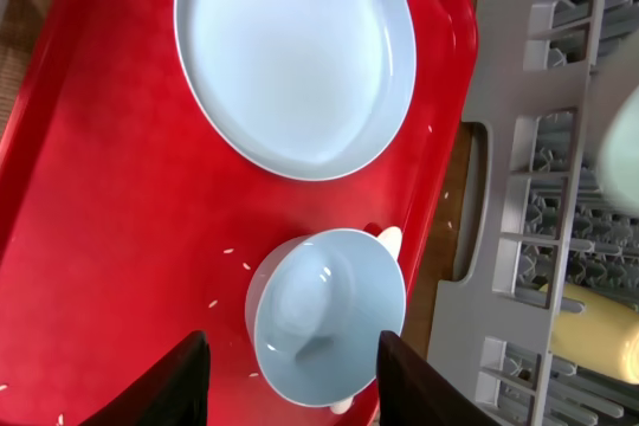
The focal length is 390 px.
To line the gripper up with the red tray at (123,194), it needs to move 10.2 centimeters to the left.
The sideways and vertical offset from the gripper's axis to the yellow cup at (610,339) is 26.4 centimeters to the right and 16.3 centimeters down.
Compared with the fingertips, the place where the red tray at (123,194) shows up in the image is higher.
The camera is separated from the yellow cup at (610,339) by 31.9 centimeters.
